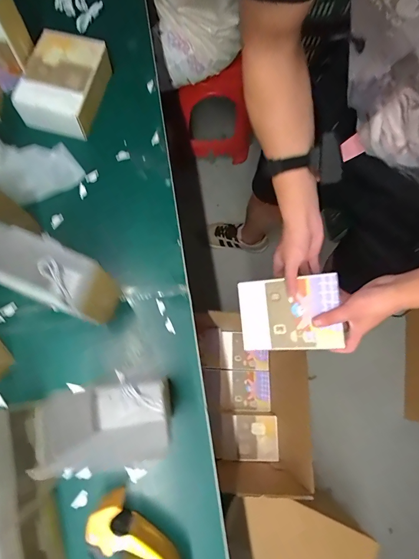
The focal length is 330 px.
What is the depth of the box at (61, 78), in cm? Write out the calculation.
Edge pixels: (81, 35), (44, 132)
True size ≈ 19.3 cm
Apparent size = √((81 - 44)² + (132 - 35)²) = 104 px
Distance = focal length · true size / apparent size = 330 · 19.3 / 104 = 61.2 cm
